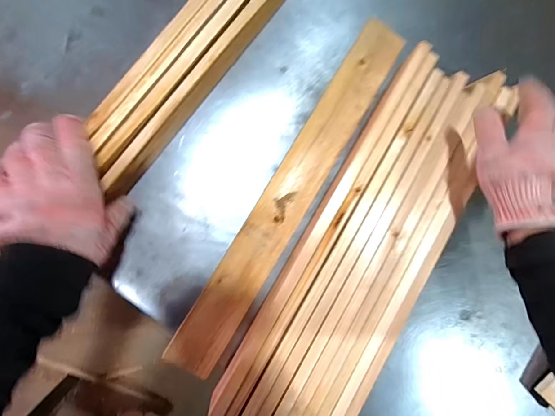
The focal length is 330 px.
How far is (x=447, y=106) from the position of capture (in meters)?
0.406

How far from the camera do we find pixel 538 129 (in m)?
0.328

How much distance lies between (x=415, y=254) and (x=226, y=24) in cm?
34.4

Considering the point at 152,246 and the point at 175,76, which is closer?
the point at 175,76

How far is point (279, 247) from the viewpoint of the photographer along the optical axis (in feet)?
1.365

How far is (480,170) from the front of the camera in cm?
35.0

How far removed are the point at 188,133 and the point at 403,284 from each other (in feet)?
1.046

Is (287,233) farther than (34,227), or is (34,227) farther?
(287,233)

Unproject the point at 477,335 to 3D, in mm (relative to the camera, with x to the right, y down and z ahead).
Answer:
(283, 181, 467)

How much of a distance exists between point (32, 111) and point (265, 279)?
0.334m

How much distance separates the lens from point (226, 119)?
427mm

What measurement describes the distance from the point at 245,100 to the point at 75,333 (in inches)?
40.32

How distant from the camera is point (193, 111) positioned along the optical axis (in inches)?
16.20

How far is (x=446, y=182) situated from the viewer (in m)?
0.406

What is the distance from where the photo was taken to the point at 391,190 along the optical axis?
395 millimetres

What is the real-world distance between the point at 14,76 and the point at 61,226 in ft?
0.750

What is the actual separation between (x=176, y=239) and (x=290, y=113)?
0.220 meters

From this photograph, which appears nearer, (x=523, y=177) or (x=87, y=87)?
(x=523, y=177)

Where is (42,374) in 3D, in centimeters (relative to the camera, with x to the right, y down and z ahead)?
(-69.2, 49.0, 100.1)

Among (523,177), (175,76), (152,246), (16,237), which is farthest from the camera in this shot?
(152,246)

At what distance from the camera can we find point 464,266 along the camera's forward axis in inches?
18.59

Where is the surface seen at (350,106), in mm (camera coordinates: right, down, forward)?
(95, -133, 430)

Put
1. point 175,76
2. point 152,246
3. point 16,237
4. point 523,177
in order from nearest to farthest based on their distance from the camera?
point 16,237 < point 523,177 < point 175,76 < point 152,246
